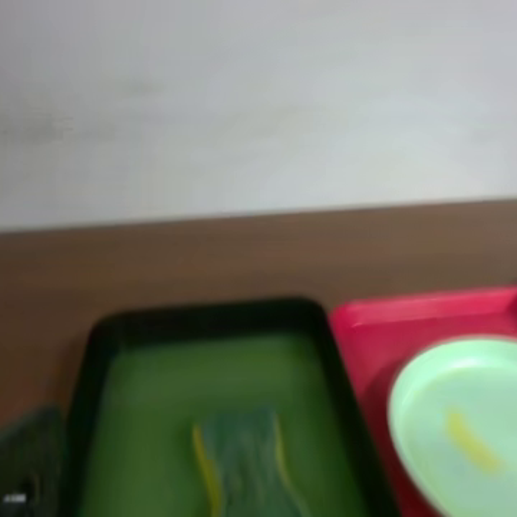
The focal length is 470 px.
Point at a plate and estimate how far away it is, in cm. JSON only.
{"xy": [468, 385], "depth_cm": 36.8}
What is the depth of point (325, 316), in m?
0.388
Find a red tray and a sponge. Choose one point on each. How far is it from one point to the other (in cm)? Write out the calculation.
Red tray: pixel (389, 328), depth ≈ 43.3 cm
Sponge: pixel (236, 437), depth ≈ 29.3 cm
Gap in the image plane ≈ 13.2 cm
Depth gap = 43.3 − 29.3 = 14.0 cm
Straight-line distance = √(gap in the image plane² + depth gap²) = √(13.2² + 14.0²) = 19.2 cm
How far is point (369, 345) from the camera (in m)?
0.412
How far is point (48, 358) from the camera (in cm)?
39.0
